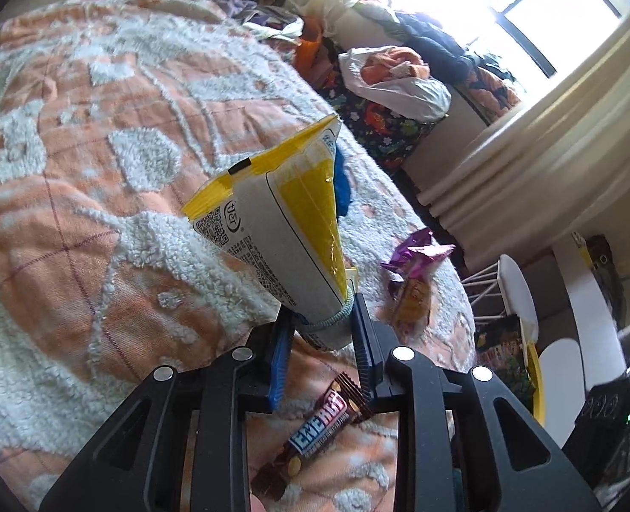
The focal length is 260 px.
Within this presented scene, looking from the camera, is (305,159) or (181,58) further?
(181,58)

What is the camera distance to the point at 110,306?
8.6 centimetres

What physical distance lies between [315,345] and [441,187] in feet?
4.047

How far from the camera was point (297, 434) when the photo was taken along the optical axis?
10.1cm

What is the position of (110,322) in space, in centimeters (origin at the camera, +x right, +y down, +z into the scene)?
(-8.7, 2.9, 8.4)

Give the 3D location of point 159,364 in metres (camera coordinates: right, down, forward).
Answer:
(-0.067, 0.048, 0.091)

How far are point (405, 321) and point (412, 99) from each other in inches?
35.97

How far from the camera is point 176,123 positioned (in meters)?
0.153

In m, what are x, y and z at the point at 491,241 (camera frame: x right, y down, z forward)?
(0.918, -0.066, 1.147)

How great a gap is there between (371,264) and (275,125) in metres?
0.145

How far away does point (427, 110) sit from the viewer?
0.819 meters

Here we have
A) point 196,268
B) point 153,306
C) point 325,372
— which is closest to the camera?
point 153,306

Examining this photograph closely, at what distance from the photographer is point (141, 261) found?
10.3cm

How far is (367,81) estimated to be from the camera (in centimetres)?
81.9

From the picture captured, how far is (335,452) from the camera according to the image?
4.60 inches

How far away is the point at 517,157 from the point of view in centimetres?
86.0

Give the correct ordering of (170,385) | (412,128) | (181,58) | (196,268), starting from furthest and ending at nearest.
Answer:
(412,128)
(181,58)
(196,268)
(170,385)

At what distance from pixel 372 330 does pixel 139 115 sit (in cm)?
20.0

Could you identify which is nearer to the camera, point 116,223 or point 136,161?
point 116,223

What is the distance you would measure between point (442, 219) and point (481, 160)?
1.266 ft

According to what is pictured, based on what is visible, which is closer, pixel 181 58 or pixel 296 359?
pixel 296 359

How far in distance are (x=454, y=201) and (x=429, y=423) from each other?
1308mm

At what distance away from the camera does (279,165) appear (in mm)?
84
